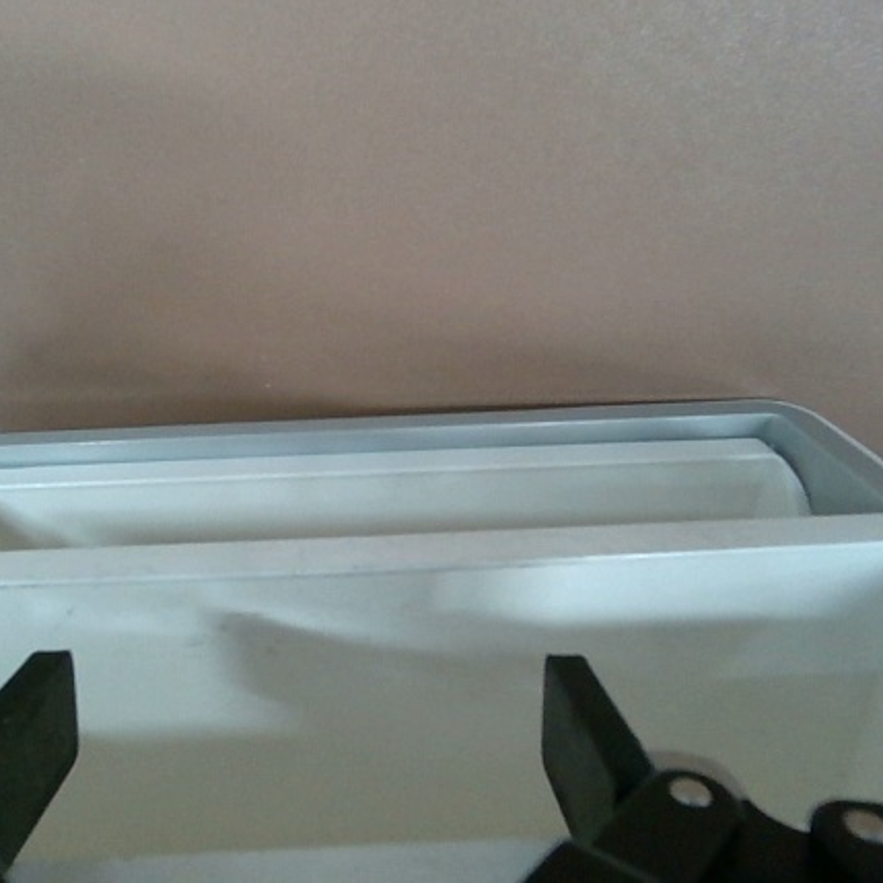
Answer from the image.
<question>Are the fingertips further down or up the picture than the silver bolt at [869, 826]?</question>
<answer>up</answer>
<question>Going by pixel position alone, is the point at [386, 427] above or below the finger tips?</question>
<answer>above</answer>
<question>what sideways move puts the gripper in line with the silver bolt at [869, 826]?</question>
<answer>71 mm to the right</answer>
